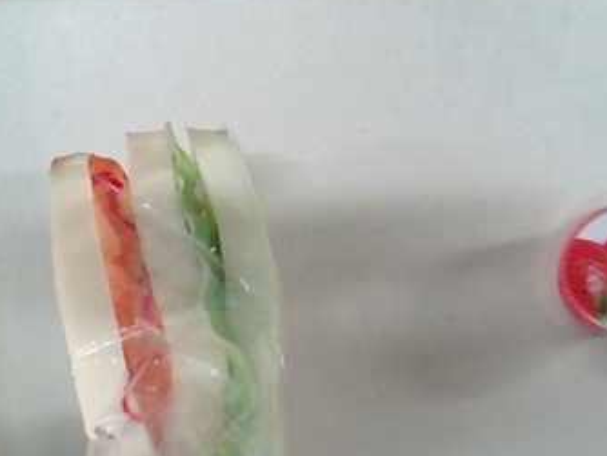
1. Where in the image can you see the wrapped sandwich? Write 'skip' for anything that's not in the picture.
x=164, y=349
